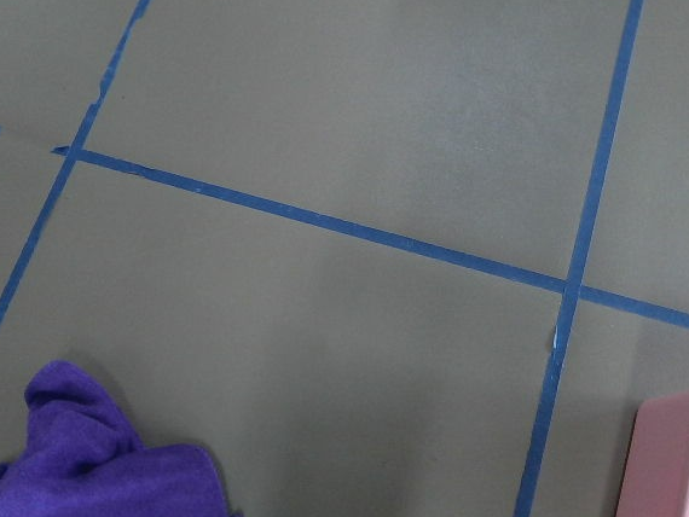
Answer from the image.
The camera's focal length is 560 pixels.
Of the surface at (452, 348) and the surface at (63, 76), which sits deeper in the scene?

The surface at (63, 76)

